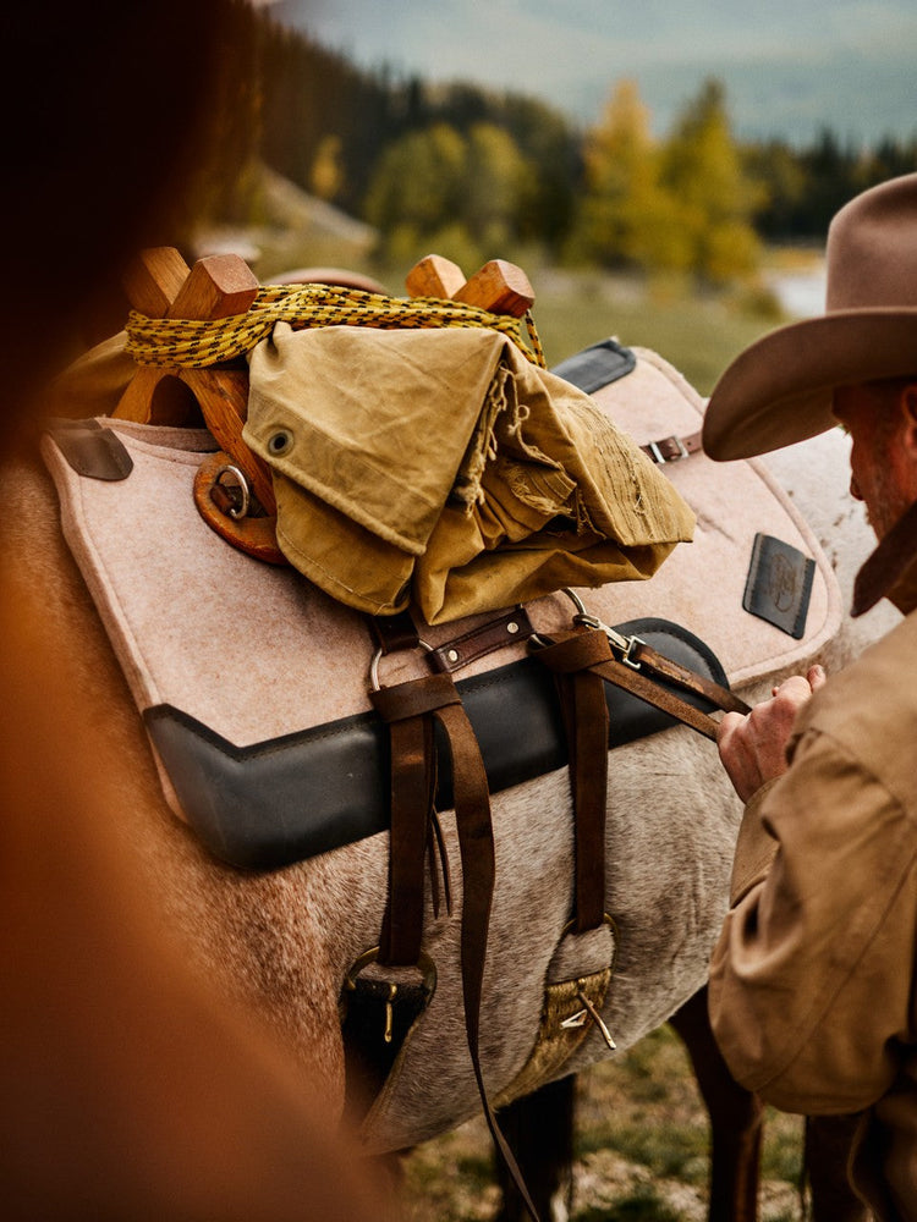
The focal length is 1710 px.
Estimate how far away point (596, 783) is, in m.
1.731
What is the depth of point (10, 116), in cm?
84.3
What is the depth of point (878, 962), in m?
1.272
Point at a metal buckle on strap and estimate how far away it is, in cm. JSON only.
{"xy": [609, 632], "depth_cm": 176.0}
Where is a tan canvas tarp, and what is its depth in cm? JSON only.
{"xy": [449, 471], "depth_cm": 151.8}
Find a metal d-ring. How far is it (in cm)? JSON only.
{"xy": [393, 987], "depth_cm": 162.1}
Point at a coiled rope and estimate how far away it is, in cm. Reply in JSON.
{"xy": [303, 314], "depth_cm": 169.2}
